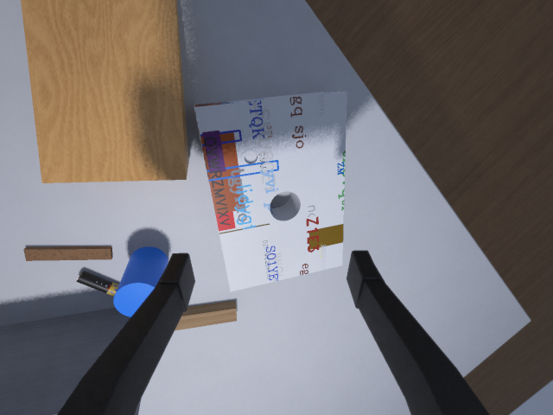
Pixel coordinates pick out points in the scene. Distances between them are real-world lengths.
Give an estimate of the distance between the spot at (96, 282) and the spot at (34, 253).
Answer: around 0.052 meters
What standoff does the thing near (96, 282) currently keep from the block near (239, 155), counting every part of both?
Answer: around 0.093 meters
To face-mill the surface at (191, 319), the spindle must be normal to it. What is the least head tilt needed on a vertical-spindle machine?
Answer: around 2°
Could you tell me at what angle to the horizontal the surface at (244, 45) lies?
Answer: around 0°
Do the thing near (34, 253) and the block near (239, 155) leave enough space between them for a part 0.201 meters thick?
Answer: nope
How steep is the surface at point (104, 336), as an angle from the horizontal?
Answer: around 90°
